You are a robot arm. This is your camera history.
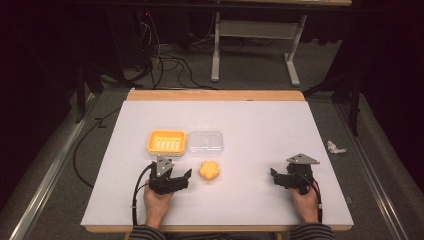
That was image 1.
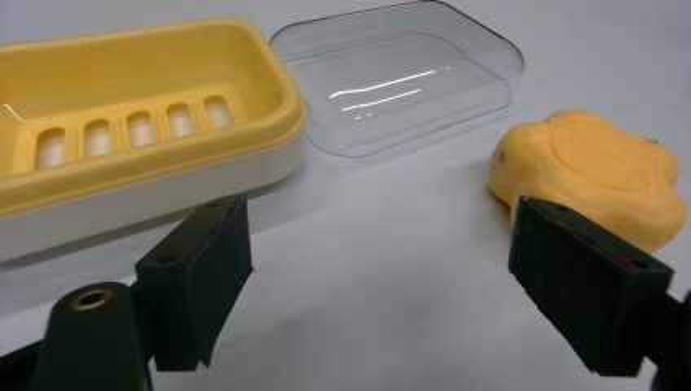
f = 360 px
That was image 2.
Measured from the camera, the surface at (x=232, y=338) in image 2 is 179 mm away.
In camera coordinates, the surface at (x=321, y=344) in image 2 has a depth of 184 mm.
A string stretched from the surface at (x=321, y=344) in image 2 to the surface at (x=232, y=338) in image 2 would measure 46 mm.
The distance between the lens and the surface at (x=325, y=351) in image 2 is 182 mm.
